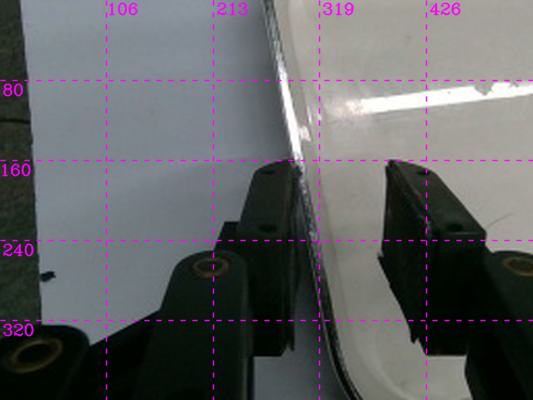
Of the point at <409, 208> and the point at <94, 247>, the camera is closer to the point at <409, 208>.
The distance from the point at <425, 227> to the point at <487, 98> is 7.7 centimetres.
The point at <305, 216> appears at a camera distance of 9.9 centimetres.
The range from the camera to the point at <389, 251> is 9.8 centimetres.
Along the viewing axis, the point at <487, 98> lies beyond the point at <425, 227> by 5.5 centimetres.
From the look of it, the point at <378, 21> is 13.5 centimetres from the camera.
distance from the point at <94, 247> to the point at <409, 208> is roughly 8.1 centimetres
